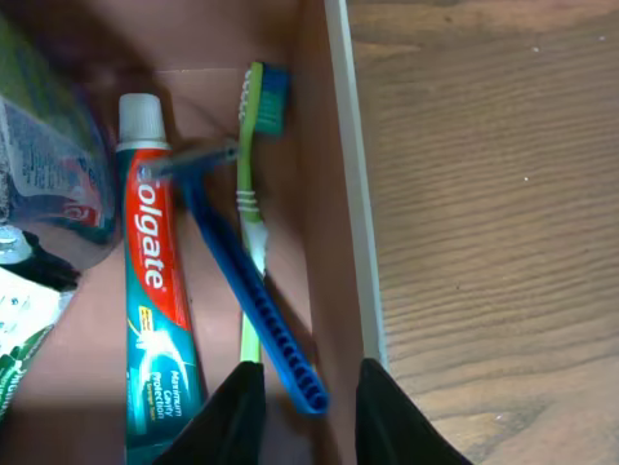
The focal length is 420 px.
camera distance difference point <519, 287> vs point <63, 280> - 0.049 m
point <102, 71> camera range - 0.177 m
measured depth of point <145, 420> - 0.162 m
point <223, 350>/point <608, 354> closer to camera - point <223, 350>
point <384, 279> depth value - 0.195 m
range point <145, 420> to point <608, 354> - 0.221 m
